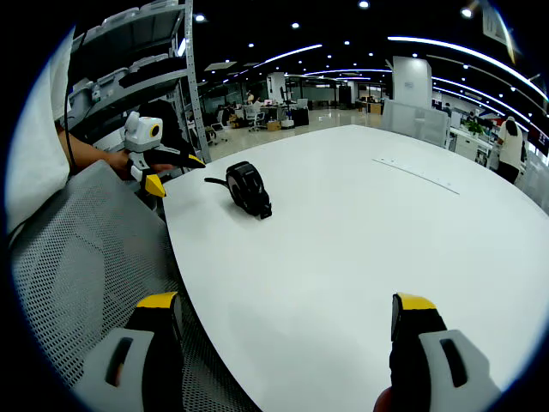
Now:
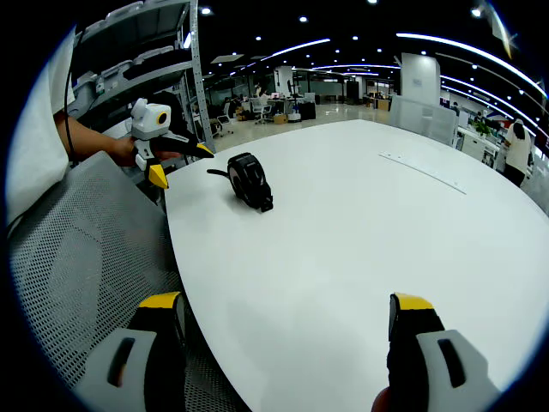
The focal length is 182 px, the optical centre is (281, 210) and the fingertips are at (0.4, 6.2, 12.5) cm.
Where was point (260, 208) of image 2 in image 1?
[259, 215]
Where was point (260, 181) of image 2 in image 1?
[258, 189]
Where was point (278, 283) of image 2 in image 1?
[278, 286]
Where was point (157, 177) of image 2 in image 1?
[154, 186]
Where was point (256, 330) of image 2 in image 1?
[259, 332]
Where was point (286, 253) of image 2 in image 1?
[286, 257]
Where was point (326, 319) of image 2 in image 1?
[326, 321]
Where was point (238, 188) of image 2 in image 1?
[236, 196]
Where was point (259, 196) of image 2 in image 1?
[258, 203]
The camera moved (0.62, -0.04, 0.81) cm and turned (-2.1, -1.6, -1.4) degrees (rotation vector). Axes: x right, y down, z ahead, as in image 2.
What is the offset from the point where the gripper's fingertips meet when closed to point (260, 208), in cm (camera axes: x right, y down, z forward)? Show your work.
Same point in image 1: (259, 215)
Lens distortion: small
Without the rotation = (259, 215) rotated by (2.1, 1.6, 1.4) degrees = (264, 208)
Parallax in x = 264 - 260 = 4 px, too small to triangulate
Depth by eye ≈ 31.9 cm
Right of the camera = (x - centre x) · depth / focal length = (260 - 281) · 31.9 / 182 = -3.7 cm
Down from the camera = (y - centre y) · depth / focal length = (208 - 210) · 31.9 / 182 = -0.4 cm
Offset = (right, down, depth) - fingertips = (-3.7, -0.4, 31.9) - (0.4, 6.2, 12.5) = (-4.1, -6.6, 19.4) cm
Would closing now pinch that exact spot? no
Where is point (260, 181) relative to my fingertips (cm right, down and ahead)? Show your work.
Same point in image 1: (258, 189)
Lens distortion: small
Without the rotation = (258, 189) rotated by (2.1, 1.6, 1.4) degrees = (264, 182)
Parallax in x = 264 - 260 = 4 px, too small to triangulate
Depth by eye ≈ 30.0 cm
Right of the camera = (x - centre x) · depth / focal length = (260 - 281) · 30.0 / 182 = -3.5 cm
Down from the camera = (y - centre y) · depth / focal length = (181 - 210) · 30.0 / 182 = -4.8 cm
Offset = (right, down, depth) - fingertips = (-3.5, -4.8, 30.0) - (0.4, 6.2, 12.5) = (-3.9, -11.0, 17.5) cm
Would closing now pinch that exact spot? no
